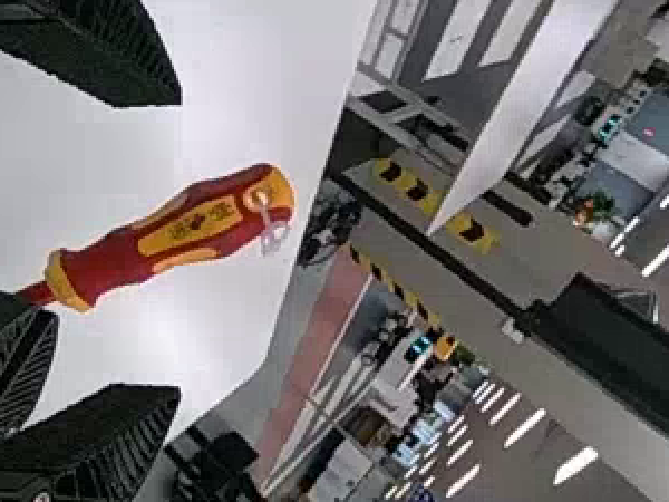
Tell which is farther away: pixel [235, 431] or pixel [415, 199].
pixel [235, 431]

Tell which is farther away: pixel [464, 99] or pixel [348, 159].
pixel [464, 99]

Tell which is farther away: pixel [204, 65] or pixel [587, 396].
pixel [587, 396]

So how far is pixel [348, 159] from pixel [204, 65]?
223 cm

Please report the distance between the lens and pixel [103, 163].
36 cm

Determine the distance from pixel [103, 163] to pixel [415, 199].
242 cm

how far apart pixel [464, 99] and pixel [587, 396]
200 cm

